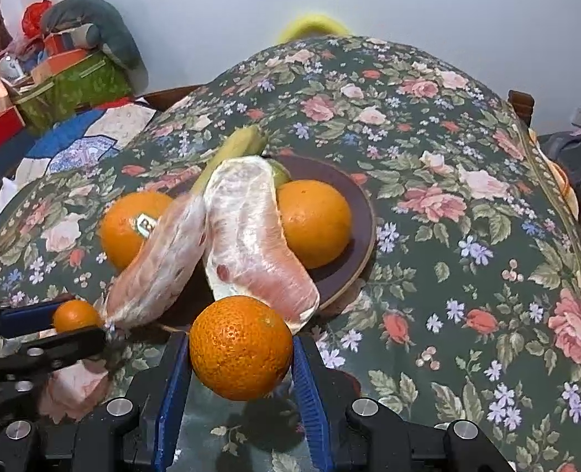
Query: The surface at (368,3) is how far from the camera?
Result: 108.9 cm
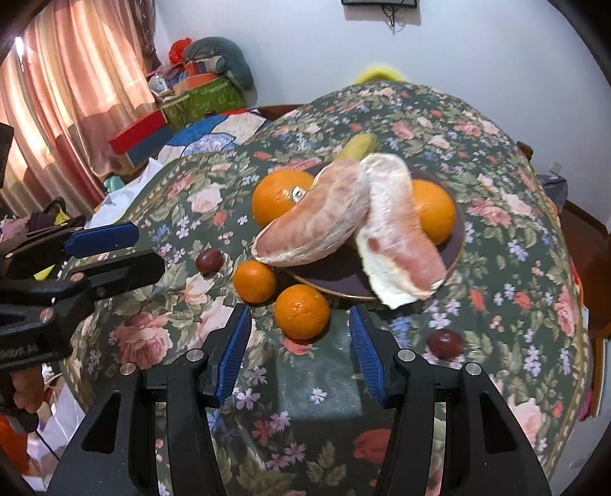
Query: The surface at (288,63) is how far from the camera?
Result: 113.9 cm
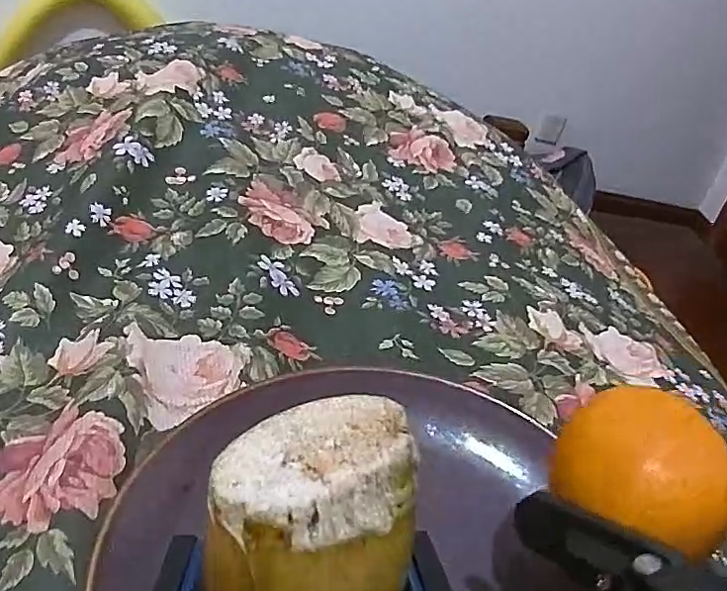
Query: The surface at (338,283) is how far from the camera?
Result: 32.7 cm
